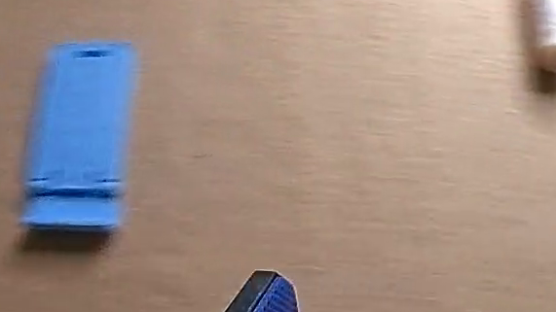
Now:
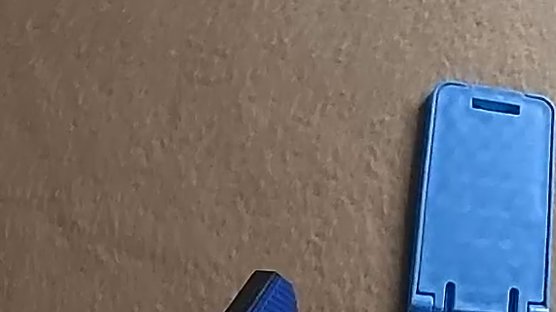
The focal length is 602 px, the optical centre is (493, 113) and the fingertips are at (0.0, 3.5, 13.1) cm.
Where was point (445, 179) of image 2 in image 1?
[57, 104]
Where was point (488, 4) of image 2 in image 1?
out of view
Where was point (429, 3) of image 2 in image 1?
out of view
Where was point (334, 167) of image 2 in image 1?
out of view
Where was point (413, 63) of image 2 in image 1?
[49, 38]
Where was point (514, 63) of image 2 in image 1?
[115, 27]
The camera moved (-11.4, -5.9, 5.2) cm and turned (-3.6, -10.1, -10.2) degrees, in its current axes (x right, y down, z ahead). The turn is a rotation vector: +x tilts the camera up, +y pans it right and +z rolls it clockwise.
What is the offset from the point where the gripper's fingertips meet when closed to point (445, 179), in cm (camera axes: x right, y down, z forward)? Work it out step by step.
In image 1: (57, 104)
Lens distortion: too large to triangulate
Depth by eye ≈ 15.6 cm
Right of the camera = (x - centre x) × depth / focal length = (445 - 493) × 15.6 / 602 = -1.2 cm
Down from the camera = (y - centre y) × depth / focal length = (179 - 113) × 15.6 / 602 = 1.7 cm
Offset = (right, down, depth) - fingertips = (-1.2, 1.7, 15.6) - (0.0, 3.5, 13.1) = (-1.2, -1.8, 2.5) cm
Between the fingers? no
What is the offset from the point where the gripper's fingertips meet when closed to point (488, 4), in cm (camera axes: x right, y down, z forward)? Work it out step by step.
In image 1: out of view, so can't triangulate
Depth by eye ≈ 18.5 cm
Right of the camera = (x - centre x) × depth / focal length = (488 - 493) × 18.5 / 602 = -0.2 cm
Down from the camera = (y - centre y) × depth / focal length = (4 - 113) × 18.5 / 602 = -3.3 cm
Offset = (right, down, depth) - fingertips = (-0.2, -3.3, 18.5) - (0.0, 3.5, 13.1) = (-0.2, -6.8, 5.4) cm
Between the fingers? no
